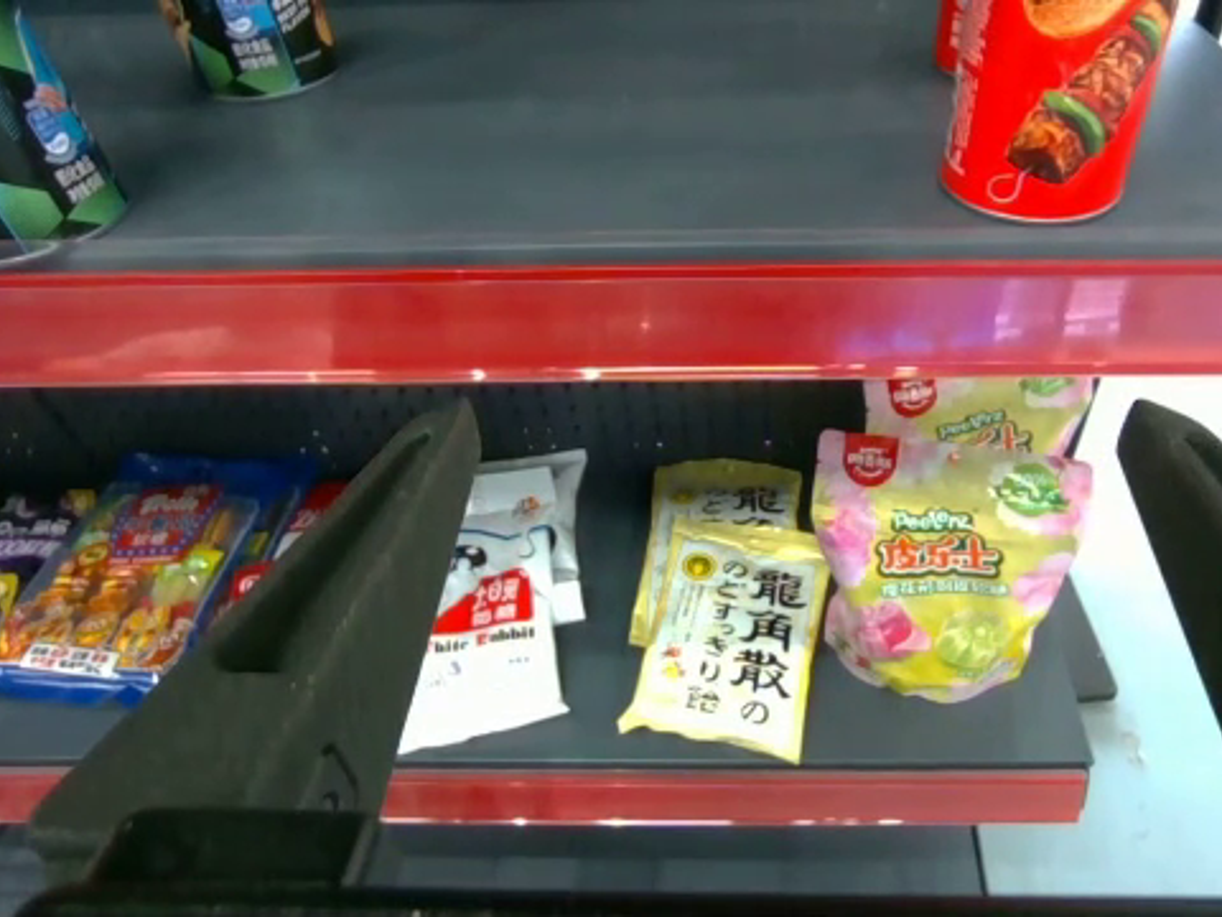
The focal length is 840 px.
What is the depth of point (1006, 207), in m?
0.29
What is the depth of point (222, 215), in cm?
31.8
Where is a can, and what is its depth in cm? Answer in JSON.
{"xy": [1057, 54], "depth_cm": 25.4}
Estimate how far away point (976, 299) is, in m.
0.29
